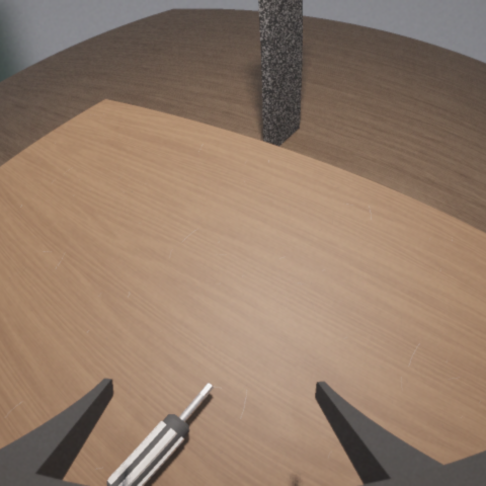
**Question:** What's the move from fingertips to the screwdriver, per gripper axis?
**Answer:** left: 1.5 inches, down: 2.5 inches, forward: 1.5 inches

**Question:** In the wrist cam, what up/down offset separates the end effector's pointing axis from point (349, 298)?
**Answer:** up: 0.9 inches

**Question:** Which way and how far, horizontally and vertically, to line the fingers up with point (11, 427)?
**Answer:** left: 6.8 inches, down: 3.3 inches

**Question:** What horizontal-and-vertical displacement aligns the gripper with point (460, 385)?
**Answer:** right: 7.9 inches, down: 1.7 inches

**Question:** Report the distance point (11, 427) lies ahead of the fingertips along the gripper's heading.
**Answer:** 2.6 inches

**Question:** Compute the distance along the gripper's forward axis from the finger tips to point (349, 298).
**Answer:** 4.9 inches

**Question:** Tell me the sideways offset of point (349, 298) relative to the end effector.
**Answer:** right: 4.7 inches

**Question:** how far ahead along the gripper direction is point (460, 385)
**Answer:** 2.1 inches

